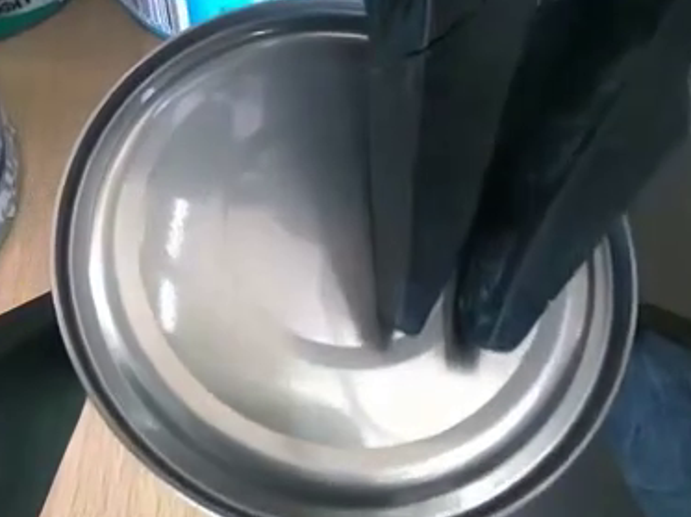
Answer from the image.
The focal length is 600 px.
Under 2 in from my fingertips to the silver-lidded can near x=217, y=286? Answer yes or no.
Yes.
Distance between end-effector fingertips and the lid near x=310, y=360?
0.011 m.
